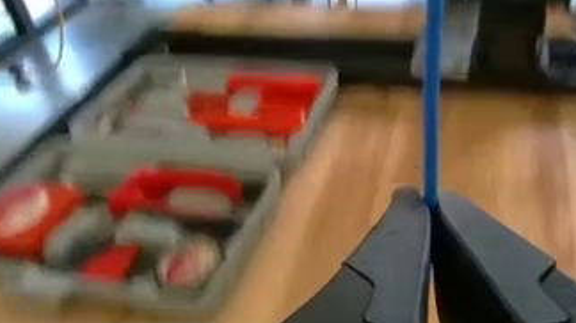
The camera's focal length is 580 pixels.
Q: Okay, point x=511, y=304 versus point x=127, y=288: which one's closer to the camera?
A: Point x=511, y=304
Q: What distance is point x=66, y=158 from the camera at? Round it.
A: Approximately 19 inches
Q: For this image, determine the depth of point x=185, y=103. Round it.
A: Approximately 20 inches
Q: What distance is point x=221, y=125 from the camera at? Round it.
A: Approximately 19 inches
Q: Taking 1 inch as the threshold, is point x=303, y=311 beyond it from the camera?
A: Yes
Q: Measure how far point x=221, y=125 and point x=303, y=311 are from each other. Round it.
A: Approximately 17 inches
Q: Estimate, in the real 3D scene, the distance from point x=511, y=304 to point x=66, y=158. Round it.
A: Approximately 18 inches
